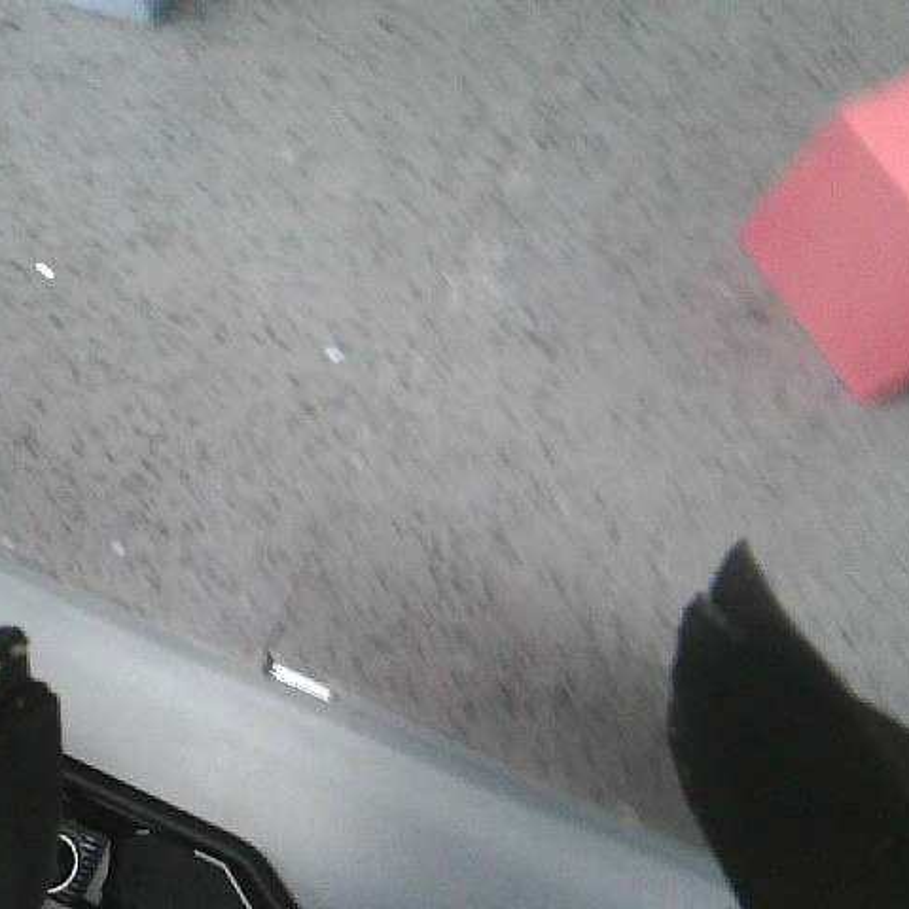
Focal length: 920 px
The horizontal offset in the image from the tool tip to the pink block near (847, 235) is 0.123 m to the right.
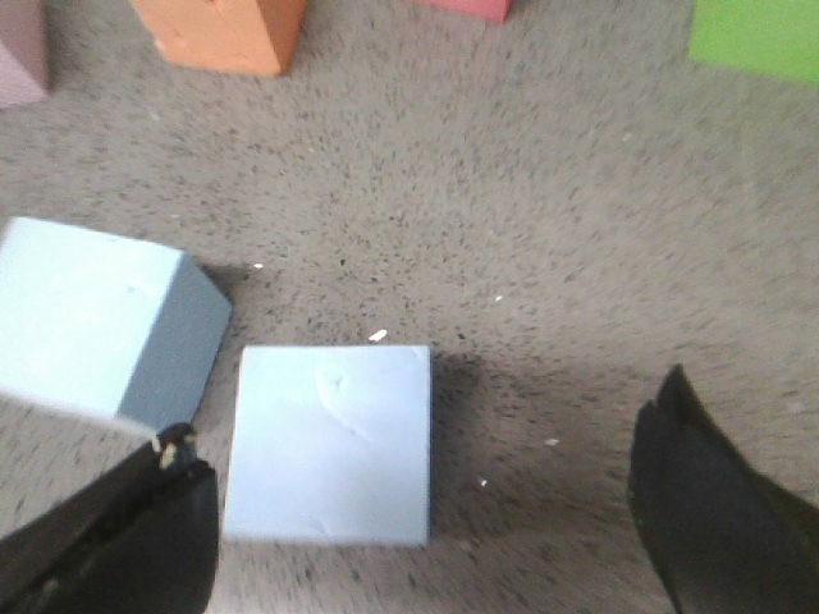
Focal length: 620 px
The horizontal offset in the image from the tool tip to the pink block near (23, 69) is 0.173 m to the left.
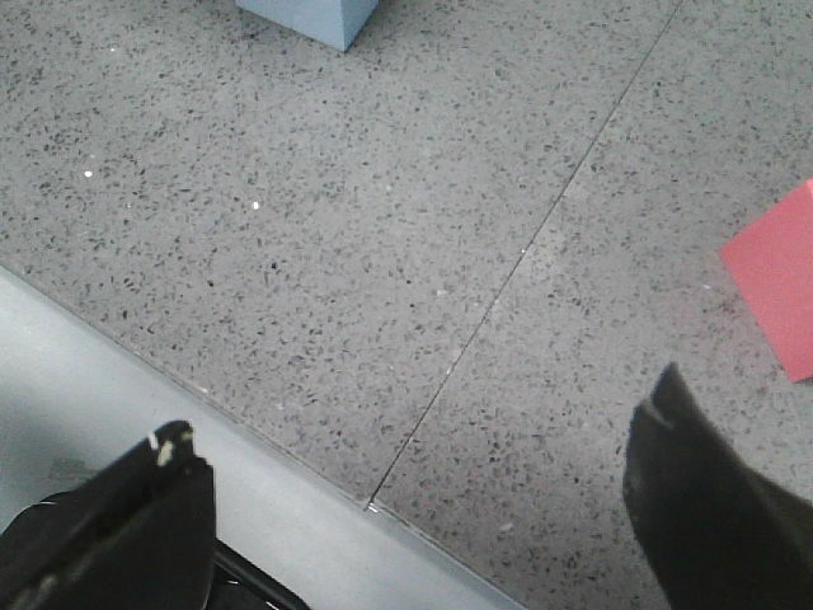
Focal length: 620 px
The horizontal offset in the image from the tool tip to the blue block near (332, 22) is 0.034 m to the left.
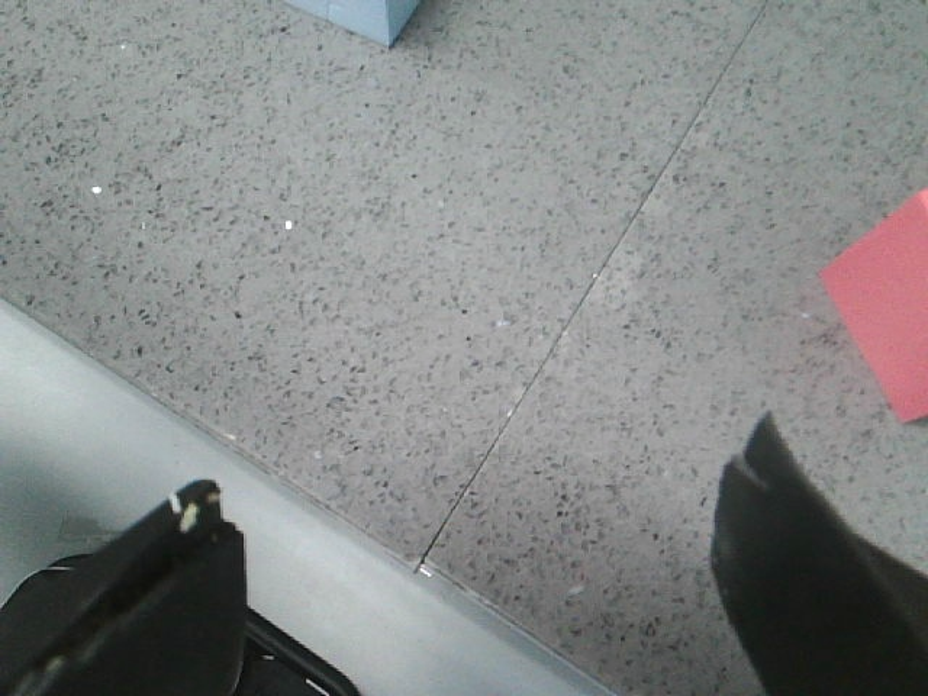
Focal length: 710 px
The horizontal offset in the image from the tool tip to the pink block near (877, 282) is 0.139 m to the right.
